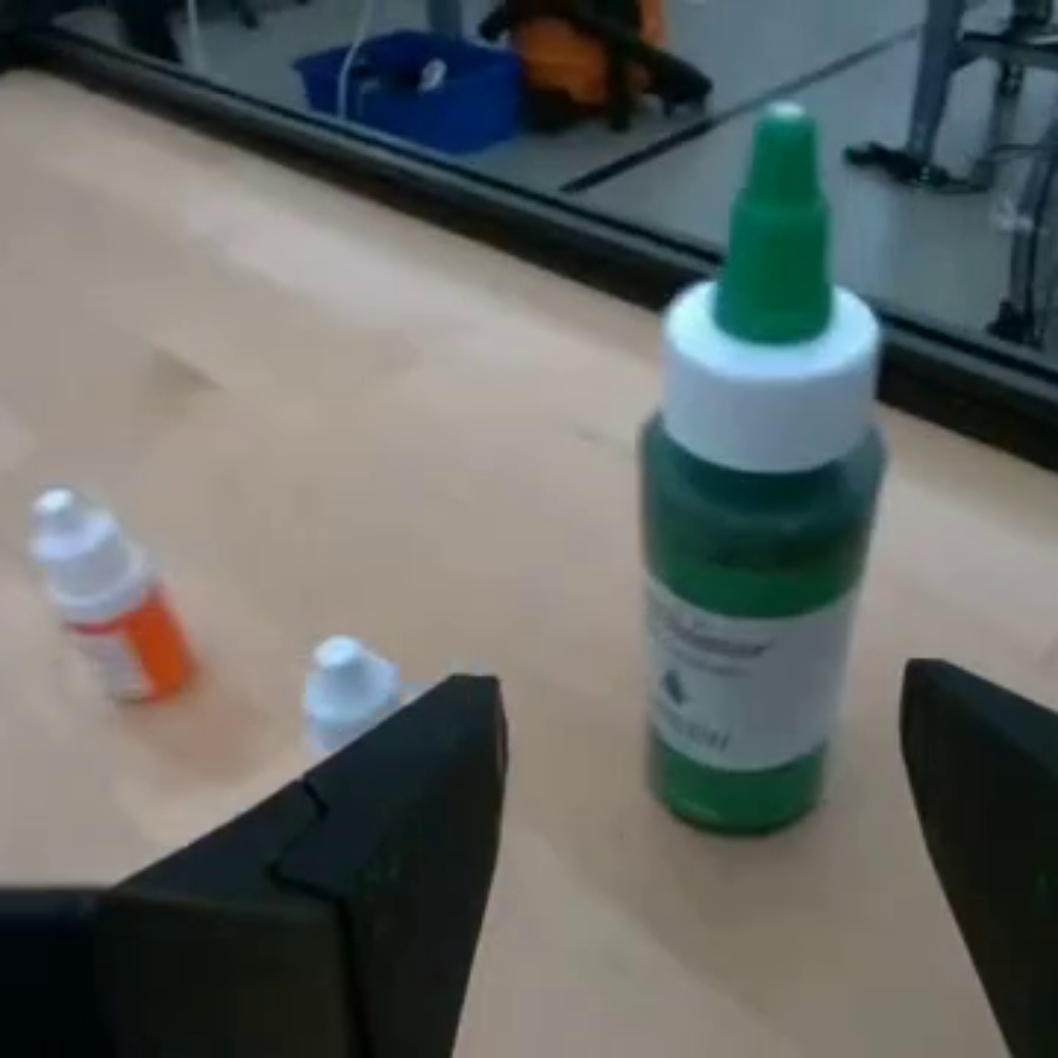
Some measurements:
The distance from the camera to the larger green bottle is 5 inches.
